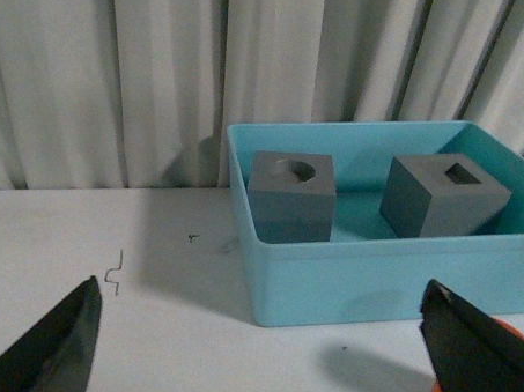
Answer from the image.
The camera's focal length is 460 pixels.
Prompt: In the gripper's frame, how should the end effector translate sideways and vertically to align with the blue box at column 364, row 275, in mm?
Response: right by 123 millimetres, down by 191 millimetres

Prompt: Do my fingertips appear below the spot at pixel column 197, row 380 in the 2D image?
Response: no

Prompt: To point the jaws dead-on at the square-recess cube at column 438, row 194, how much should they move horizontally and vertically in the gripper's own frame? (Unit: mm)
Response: right by 225 millimetres, down by 171 millimetres

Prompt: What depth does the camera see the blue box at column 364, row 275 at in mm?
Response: 390 millimetres

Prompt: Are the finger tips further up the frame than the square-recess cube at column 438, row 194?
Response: no

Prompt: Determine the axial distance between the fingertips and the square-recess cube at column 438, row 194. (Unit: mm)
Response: 323 millimetres

